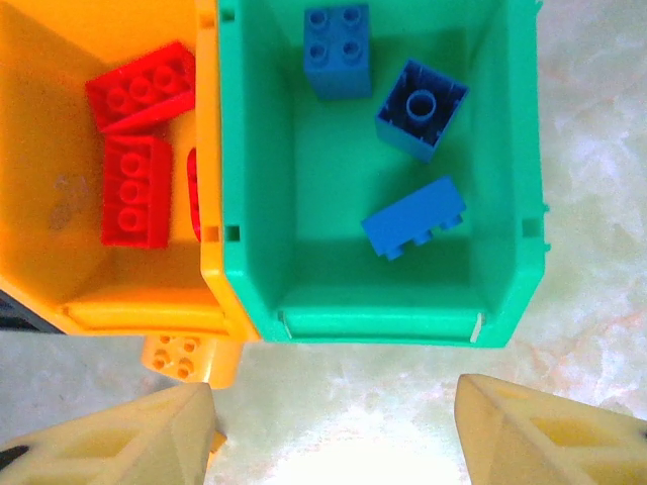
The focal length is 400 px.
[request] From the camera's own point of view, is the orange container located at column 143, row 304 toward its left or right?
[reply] left
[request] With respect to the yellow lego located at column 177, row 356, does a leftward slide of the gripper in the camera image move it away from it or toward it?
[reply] toward it
